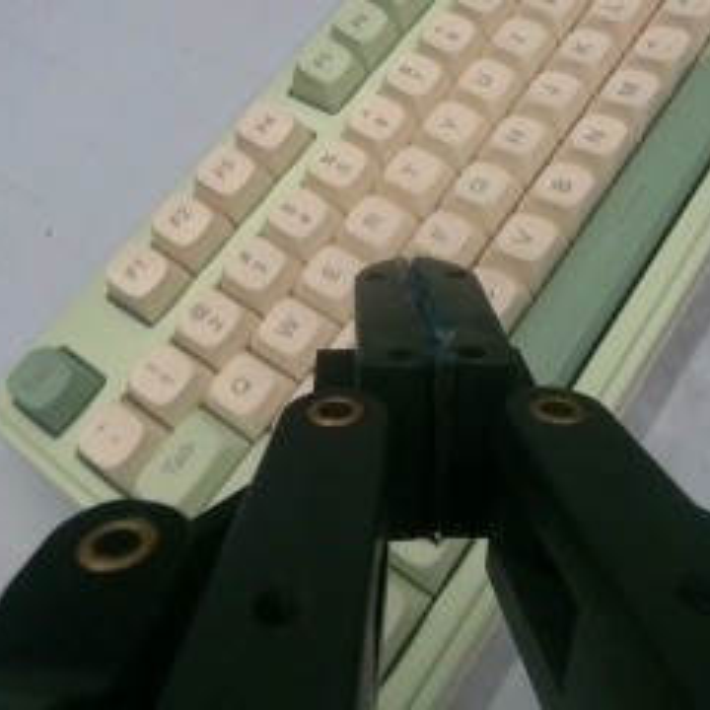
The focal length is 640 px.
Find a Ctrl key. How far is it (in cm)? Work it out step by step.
Pixel: (54, 383)
Endpoints: (26, 357), (81, 412)
Apparent span = √((81 − 26)² + (412 − 357)²) = 78 px
True span ≈ 2.0 cm
Depth = focal length × true span / apparent span = 640 × 2.0 / 78 = 16.4 cm
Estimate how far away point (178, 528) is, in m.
0.064
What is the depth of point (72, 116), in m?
0.270
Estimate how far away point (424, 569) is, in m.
0.135
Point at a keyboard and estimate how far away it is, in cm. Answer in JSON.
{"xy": [531, 140], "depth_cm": 17.6}
